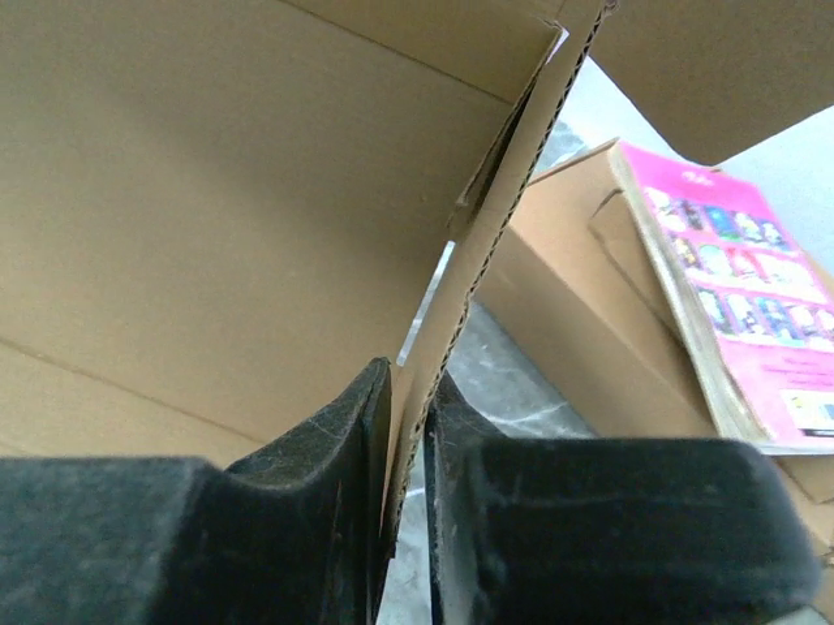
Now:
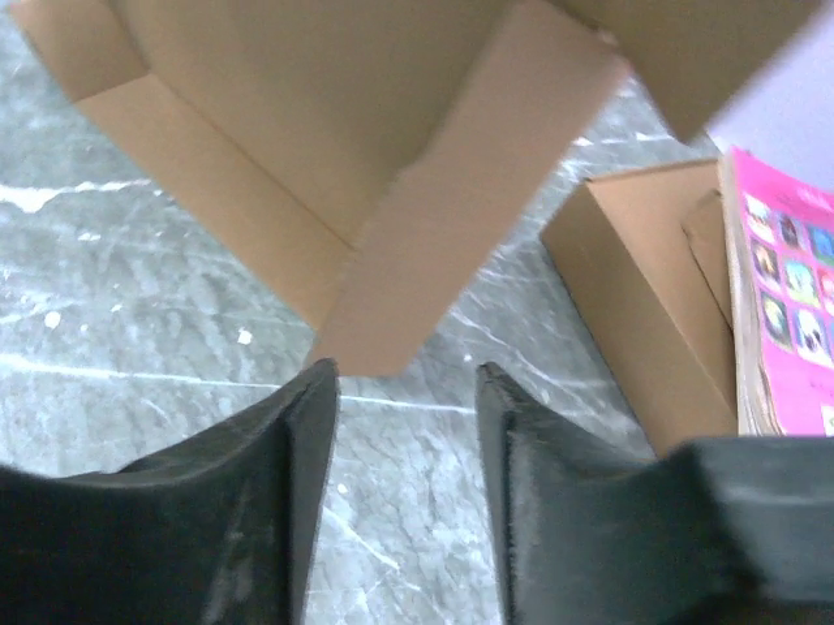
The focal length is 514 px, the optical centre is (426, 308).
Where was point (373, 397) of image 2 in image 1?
hidden
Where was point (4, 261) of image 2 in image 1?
out of view
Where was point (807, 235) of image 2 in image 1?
[705, 215]
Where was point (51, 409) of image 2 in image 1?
out of view
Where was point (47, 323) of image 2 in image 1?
out of view
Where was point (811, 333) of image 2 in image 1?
[746, 315]
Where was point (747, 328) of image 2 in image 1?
[696, 329]
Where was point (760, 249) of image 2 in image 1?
[678, 241]
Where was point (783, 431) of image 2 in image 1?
[766, 430]
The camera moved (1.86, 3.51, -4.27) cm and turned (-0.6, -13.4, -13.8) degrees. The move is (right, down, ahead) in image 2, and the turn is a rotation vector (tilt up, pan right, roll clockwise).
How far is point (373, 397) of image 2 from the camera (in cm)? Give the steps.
Match in image 1: hidden, so can't triangulate
Depth ≈ 28.8 cm
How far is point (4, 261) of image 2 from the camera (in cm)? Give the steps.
Match in image 1: out of view, so can't triangulate
Depth ≈ 26.7 cm
